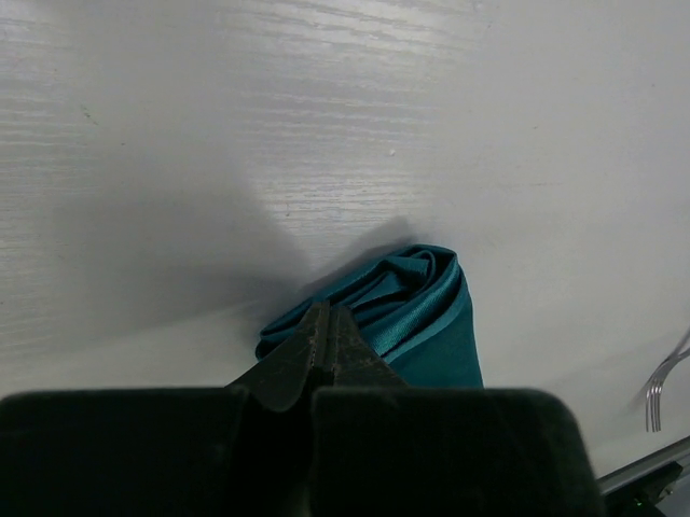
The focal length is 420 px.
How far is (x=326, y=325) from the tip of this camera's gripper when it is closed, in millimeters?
32

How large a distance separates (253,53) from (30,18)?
0.051m

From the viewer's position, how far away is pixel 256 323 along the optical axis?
0.522 feet

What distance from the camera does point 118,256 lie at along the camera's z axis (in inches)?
4.99

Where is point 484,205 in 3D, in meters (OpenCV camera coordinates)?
(0.058, -0.025, 0.180)

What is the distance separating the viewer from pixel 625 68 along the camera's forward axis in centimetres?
17.6

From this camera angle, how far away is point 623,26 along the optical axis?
16.5 centimetres

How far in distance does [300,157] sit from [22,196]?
0.077 meters

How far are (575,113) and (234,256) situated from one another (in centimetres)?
15.2

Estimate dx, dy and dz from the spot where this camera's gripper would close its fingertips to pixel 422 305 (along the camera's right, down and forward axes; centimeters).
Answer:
(3.4, -0.1, 1.2)

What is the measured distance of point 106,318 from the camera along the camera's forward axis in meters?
0.134

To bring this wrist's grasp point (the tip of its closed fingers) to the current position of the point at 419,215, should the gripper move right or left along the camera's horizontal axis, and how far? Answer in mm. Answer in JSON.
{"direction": "right", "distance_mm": 34}

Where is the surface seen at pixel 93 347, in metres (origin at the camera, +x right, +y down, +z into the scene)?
(-0.083, 0.027, 0.137)

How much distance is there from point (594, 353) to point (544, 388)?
0.044 meters

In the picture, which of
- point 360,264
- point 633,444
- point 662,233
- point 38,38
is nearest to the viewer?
point 38,38

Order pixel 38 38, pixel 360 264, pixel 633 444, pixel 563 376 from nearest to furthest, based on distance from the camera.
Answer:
pixel 38 38 < pixel 360 264 < pixel 563 376 < pixel 633 444

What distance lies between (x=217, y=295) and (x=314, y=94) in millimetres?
74

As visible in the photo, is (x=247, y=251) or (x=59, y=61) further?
(x=247, y=251)

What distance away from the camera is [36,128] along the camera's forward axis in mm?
104

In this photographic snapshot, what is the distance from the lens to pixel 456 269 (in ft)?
0.561

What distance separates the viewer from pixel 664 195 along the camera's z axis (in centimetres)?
23.4

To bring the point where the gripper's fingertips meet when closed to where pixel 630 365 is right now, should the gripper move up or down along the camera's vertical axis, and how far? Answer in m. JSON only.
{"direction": "down", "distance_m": 0.062}

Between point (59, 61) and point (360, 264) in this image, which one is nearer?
point (59, 61)

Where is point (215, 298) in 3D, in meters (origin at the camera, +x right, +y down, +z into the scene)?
(-0.046, 0.012, 0.147)

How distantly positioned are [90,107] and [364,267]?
103mm

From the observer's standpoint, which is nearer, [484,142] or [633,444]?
[484,142]

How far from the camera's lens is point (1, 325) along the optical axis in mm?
122
